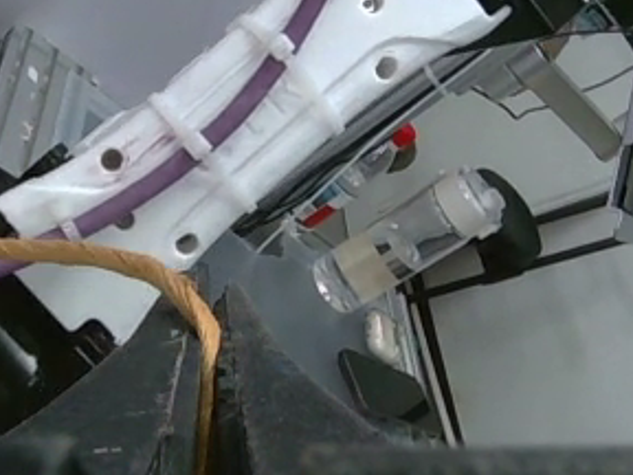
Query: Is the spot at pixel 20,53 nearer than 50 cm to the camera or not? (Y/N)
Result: N
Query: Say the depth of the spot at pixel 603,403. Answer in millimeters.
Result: 2477
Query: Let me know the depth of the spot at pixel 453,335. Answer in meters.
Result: 2.870
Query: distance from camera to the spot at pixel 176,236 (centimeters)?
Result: 27.2
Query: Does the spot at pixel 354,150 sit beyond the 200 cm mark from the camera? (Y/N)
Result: N
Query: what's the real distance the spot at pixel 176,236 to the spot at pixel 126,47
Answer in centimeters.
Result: 54.7
